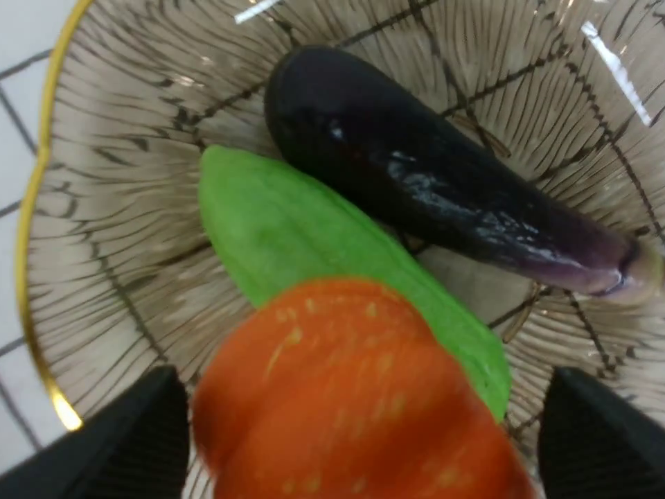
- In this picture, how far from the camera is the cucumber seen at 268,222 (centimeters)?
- Approximately 17.6 centimeters
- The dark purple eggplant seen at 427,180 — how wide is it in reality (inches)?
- Approximately 1.3 inches
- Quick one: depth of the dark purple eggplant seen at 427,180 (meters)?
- Approximately 0.179 meters
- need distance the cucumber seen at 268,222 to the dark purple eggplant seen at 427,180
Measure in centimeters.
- Approximately 4.7 centimeters
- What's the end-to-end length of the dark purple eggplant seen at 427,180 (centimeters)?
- Approximately 12.4 centimeters
